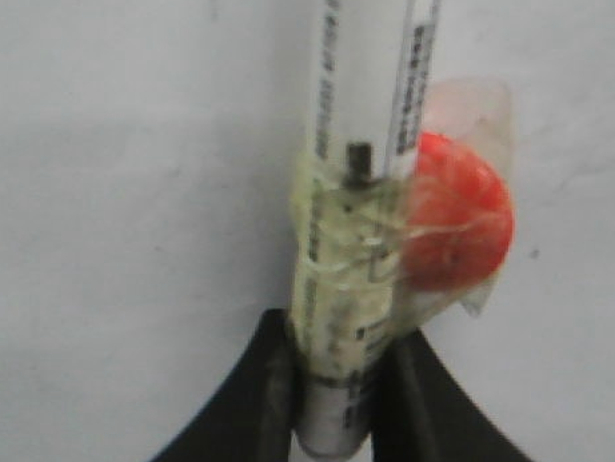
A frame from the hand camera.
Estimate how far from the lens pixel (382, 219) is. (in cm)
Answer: 8.5
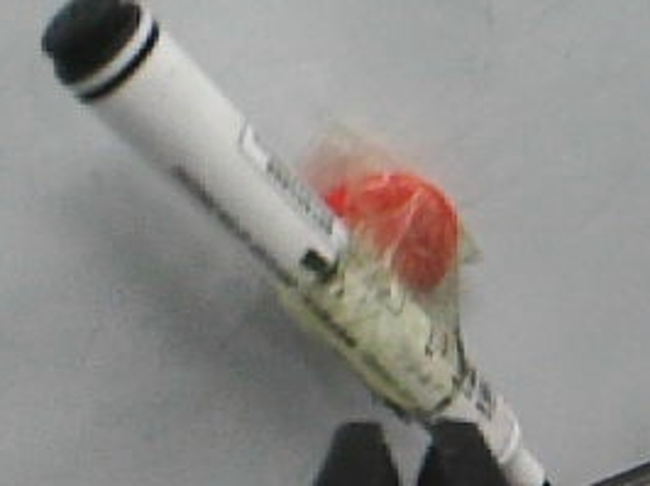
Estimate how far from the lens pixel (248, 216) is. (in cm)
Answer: 18.4
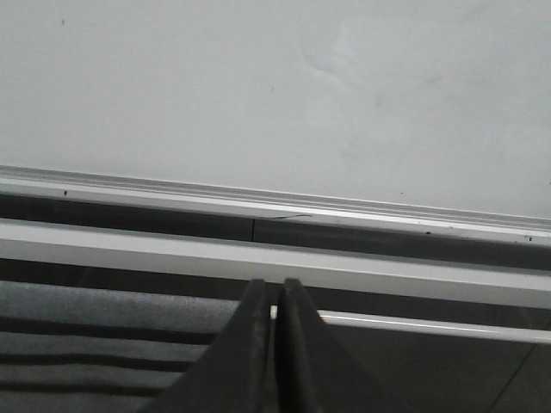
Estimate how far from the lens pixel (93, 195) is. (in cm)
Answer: 25.0
